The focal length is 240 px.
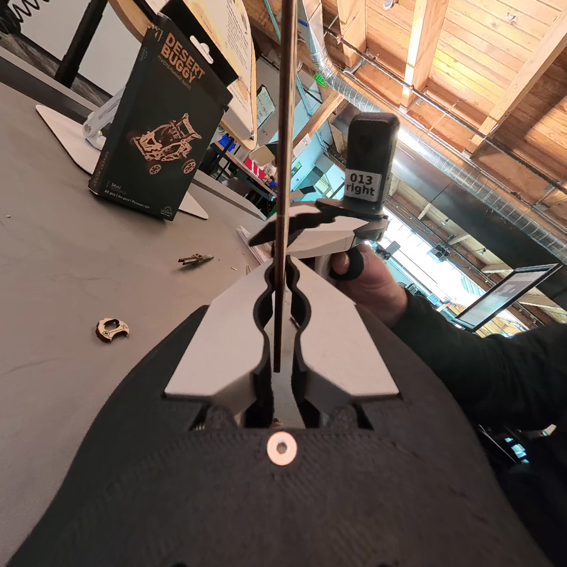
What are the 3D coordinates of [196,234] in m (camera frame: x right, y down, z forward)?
(-0.139, -0.079, 0.380)

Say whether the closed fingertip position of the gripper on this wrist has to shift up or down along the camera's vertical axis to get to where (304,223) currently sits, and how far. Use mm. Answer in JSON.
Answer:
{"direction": "up", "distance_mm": 39}

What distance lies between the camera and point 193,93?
267 millimetres

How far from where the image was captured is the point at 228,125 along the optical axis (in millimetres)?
395

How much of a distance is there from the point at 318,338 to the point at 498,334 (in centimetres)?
40.8

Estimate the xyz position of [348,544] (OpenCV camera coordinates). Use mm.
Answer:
(10, 42, 38)

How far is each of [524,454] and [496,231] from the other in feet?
15.304

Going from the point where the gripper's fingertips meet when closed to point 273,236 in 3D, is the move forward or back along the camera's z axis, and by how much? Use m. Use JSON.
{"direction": "forward", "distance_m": 0.024}

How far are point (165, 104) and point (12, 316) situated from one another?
0.244m

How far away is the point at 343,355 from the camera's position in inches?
2.91

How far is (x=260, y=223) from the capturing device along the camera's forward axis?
2.922 ft

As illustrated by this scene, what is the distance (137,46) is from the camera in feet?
11.458

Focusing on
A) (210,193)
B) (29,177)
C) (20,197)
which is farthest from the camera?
(210,193)

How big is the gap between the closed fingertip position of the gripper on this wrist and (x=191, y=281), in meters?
0.156

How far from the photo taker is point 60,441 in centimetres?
10.2

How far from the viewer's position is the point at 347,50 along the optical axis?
3838 millimetres

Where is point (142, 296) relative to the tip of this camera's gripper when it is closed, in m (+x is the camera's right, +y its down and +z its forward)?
(-0.118, 0.027, 0.046)

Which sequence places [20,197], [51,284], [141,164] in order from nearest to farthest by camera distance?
[51,284], [20,197], [141,164]

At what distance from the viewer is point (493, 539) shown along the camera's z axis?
0.038 meters

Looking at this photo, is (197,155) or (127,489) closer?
(127,489)

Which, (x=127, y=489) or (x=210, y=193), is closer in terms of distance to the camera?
(x=127, y=489)

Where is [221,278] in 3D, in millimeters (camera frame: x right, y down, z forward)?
(-85, -7, 329)

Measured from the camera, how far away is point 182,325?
85 millimetres

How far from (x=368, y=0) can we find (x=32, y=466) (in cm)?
531.0

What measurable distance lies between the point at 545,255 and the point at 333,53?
4793mm

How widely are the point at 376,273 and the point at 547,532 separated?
0.246 m

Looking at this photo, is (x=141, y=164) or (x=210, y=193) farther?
(x=210, y=193)
